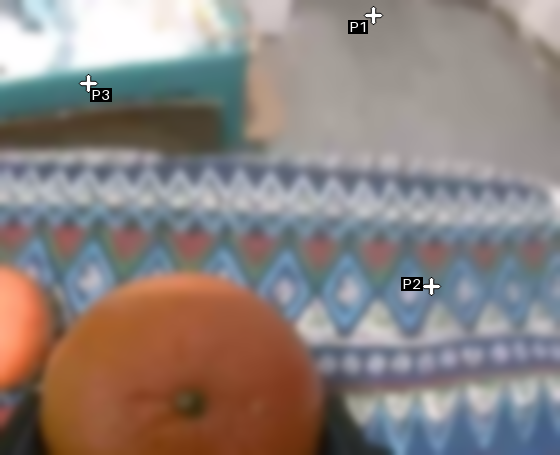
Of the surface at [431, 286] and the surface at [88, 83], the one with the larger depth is the surface at [88, 83].
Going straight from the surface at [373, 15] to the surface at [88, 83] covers 110.9 centimeters.
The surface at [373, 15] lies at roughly 126.8 centimeters from the camera.
